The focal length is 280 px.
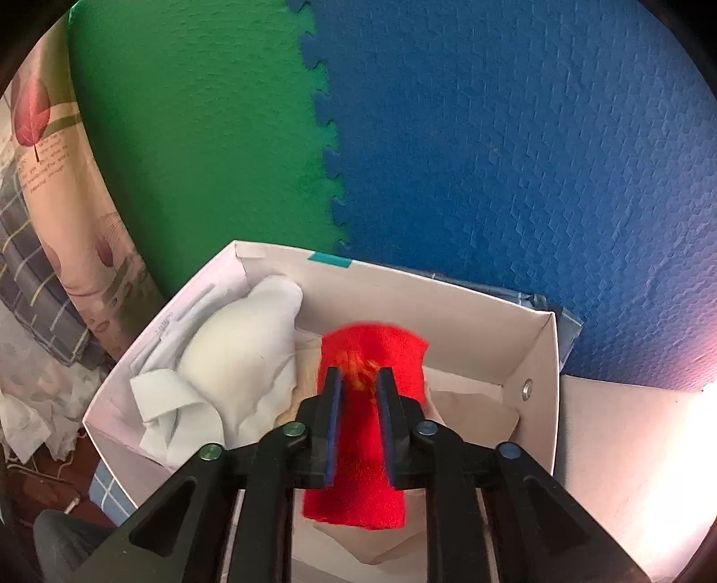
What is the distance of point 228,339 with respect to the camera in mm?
191

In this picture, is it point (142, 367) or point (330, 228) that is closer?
point (142, 367)

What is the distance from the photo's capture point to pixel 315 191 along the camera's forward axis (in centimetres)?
32.3

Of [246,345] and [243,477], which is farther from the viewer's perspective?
[246,345]

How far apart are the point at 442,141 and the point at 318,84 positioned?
0.471ft

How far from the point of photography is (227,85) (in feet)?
0.764

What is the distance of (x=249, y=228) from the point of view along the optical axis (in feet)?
1.304

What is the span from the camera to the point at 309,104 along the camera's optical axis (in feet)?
0.787

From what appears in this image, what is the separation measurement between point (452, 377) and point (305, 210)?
0.271m

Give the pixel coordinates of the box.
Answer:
(533, 354)

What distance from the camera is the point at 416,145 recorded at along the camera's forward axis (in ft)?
0.790

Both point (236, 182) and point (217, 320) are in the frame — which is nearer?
point (217, 320)

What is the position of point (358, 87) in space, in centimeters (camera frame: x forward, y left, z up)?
(21.2, 0.1, 21.6)

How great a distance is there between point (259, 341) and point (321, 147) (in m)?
0.223

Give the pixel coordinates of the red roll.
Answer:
(368,431)

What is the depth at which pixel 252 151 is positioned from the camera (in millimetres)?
302

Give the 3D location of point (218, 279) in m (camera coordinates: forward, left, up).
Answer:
(0.235, 0.131, 0.024)

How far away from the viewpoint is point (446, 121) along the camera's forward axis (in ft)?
0.694

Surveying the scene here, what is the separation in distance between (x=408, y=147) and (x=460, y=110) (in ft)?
0.223
